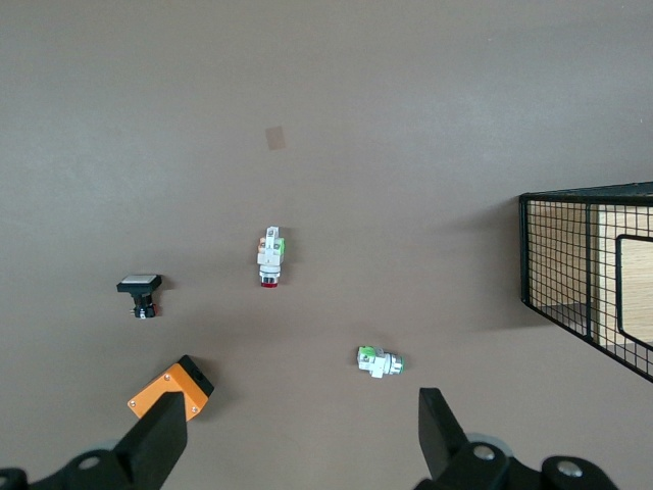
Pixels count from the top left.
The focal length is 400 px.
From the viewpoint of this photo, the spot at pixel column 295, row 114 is 53.9 cm away.
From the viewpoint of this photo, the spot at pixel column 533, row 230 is 52.9 cm away.
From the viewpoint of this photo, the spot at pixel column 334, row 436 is 61.2 cm away.
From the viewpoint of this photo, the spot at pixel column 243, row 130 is 54.4 cm away.
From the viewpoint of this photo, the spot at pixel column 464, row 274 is 56.7 cm away.
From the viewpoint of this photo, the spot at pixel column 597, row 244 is 39.3 cm away.
